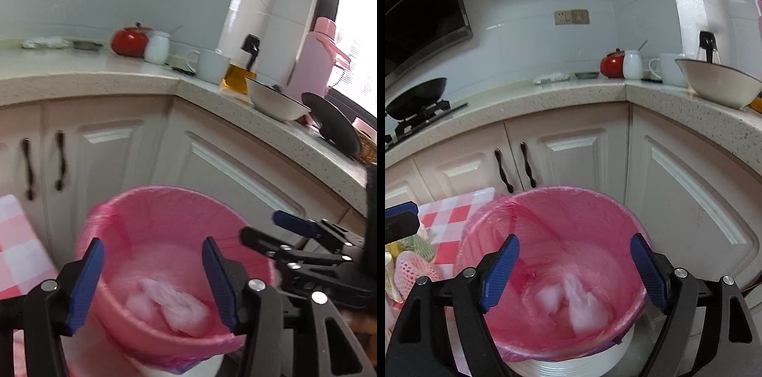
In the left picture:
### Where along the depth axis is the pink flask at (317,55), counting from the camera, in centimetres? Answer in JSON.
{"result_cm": 52.9}

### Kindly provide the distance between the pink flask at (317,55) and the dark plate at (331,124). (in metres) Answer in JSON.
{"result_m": 0.269}

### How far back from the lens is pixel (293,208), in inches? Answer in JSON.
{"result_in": 15.7}

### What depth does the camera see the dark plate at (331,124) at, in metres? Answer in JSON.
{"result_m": 0.464}

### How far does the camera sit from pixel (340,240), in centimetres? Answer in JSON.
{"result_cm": 18.8}

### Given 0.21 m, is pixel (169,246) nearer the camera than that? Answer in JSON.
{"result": false}

